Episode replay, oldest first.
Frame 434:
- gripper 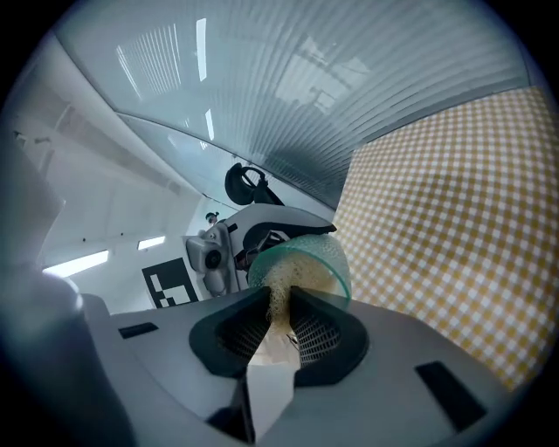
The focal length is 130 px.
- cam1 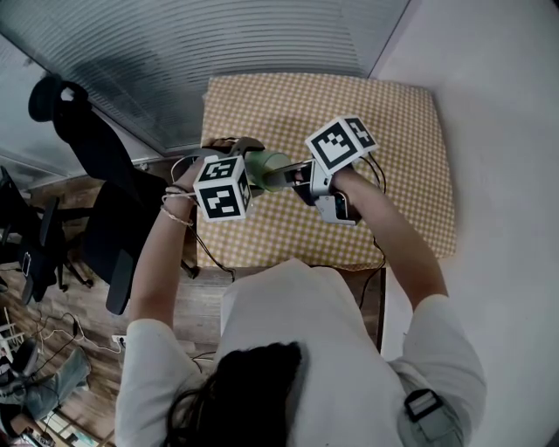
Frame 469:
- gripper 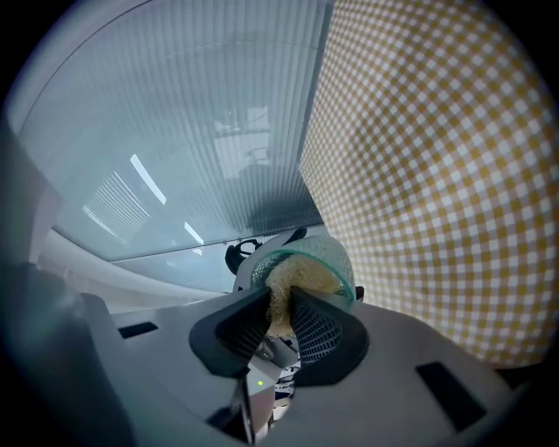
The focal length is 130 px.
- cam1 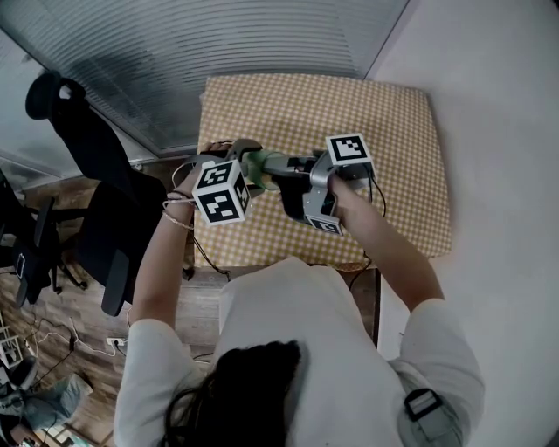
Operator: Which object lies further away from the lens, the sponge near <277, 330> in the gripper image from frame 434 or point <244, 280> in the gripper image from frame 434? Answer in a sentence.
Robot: Point <244, 280> in the gripper image from frame 434 lies farther out.
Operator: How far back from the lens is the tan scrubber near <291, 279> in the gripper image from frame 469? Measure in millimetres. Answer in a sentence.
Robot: It's 104mm away.
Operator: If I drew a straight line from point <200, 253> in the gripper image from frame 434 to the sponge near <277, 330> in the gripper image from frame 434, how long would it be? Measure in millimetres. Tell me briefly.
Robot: roughly 93mm
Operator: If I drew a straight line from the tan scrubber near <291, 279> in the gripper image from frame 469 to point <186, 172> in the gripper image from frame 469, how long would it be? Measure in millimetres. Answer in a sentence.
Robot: I'd say 499mm.
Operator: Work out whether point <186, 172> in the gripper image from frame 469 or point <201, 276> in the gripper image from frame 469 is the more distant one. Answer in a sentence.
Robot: That's point <201, 276> in the gripper image from frame 469.
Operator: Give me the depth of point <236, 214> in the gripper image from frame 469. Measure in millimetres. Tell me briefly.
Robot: 673mm or so.
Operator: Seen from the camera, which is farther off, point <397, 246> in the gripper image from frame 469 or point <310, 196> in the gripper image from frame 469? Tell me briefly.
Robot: point <310, 196> in the gripper image from frame 469
